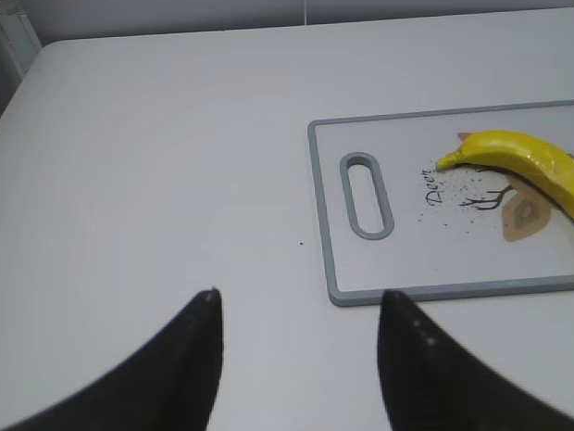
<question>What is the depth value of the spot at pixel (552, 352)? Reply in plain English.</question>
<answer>Maybe 13.1 inches.</answer>
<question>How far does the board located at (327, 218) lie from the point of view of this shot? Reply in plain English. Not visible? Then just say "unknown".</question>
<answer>The board located at (327, 218) sits about 16.4 inches away.</answer>
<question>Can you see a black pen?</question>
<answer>No.</answer>
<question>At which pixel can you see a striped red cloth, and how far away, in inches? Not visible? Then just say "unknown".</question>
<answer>unknown</answer>
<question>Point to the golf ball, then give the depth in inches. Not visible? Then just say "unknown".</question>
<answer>unknown</answer>
